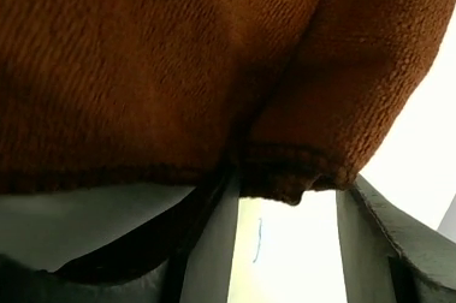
Question: For alignment with the brown cloth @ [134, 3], what lateral step should the arm take, in inches?
Answer: left by 1.2

